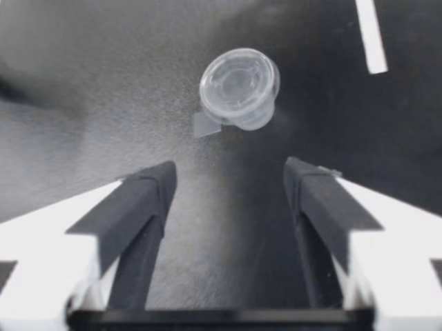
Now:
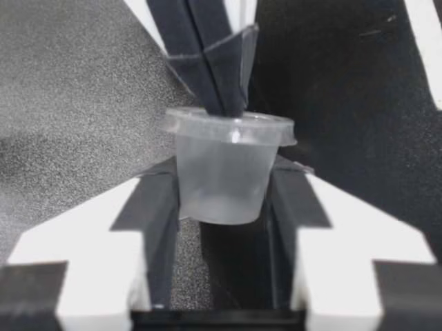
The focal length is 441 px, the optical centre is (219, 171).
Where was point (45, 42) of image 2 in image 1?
[137, 33]
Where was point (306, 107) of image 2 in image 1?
[294, 73]
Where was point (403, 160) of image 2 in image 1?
[345, 101]
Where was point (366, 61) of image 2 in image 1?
[330, 49]
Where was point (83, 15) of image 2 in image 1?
[164, 19]
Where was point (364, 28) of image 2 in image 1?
[332, 32]
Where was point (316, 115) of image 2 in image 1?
[299, 77]
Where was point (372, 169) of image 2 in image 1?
[327, 106]
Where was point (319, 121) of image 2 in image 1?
[300, 81]
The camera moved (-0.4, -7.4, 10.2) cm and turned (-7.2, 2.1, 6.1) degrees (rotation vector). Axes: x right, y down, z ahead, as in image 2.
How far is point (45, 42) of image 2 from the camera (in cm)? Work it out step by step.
In image 1: (137, 33)
Lens distortion: small
With the camera's turn undone = (137, 33) rotated by (7.2, -2.1, -6.1) degrees = (98, -21)
Parallax in y = -21 - 42 = -63 px
Pixels from centre = -21 - 171 = -192 px
Depth = (focal length * move down - pixels from centre * move ahead) / parallax = (441 * (-7.4) - (-192) * 10.2) / (-63) = (-3263.4 - (-1958.4)) / (-63) = -1305 / (-63) = 20.7 cm
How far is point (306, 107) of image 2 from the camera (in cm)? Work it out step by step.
In image 1: (294, 73)
Lens distortion: small
With the camera's turn undone = (294, 73) rotated by (7.2, -2.1, -6.1) degrees = (266, 7)
Parallax in y = 7 - 107 = -100 px
Pixels from centre = 7 - 171 = -164 px
Depth = (focal length * move down - pixels from centre * move ahead) / parallax = (441 * (-7.4) - (-164) * 10.2) / (-100) = (-3263.4 - (-1672.8)) / (-100) = -1590.6 / (-100) = 15.9 cm
